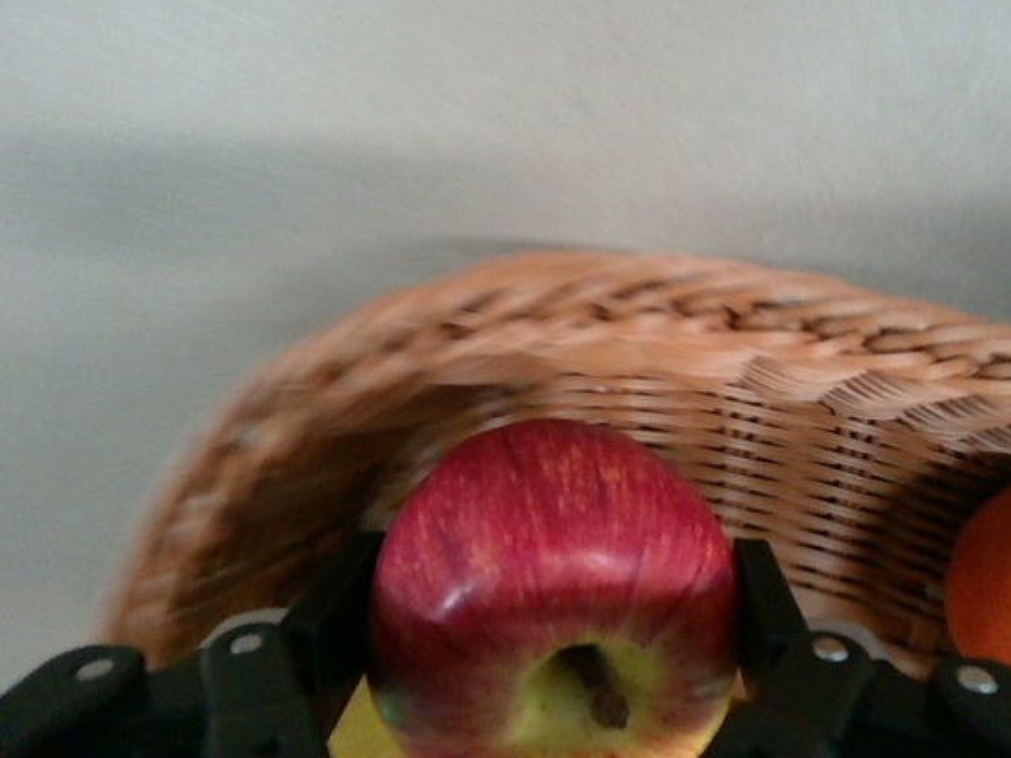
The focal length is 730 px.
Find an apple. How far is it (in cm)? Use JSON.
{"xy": [555, 581], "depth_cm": 12.5}
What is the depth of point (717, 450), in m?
0.213
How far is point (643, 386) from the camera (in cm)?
20.6
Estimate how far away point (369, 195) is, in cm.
20.4
